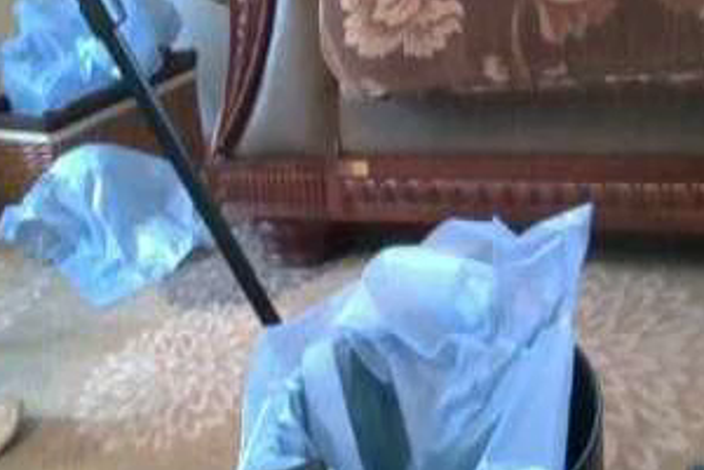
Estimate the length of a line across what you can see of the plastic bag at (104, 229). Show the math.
Real size ≈ 28.4 cm
Opposite edges: (56, 162), (143, 285)
Size in the image = √((143 - 56)² + (285 - 162)²) = 151 px
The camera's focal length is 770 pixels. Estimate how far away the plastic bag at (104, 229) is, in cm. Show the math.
Distance from the camera = focal length × real size / size in the image = 770 × 28.4 / 151 = 144.8 cm
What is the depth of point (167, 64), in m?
1.799
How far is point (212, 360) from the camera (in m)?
1.167
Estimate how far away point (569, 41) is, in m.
0.997
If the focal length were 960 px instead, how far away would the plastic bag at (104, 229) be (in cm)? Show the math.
Distance from the camera = focal length × real size / size in the image = 960 × 28.4 / 151 = 180.6 cm
